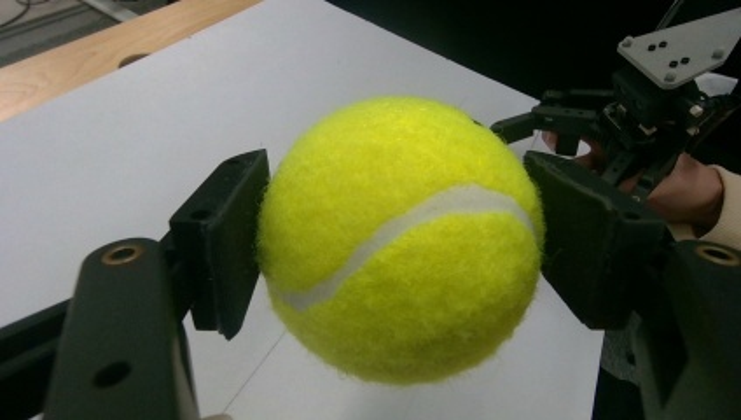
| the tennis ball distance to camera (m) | 0.07 |
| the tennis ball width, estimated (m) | 0.07 |
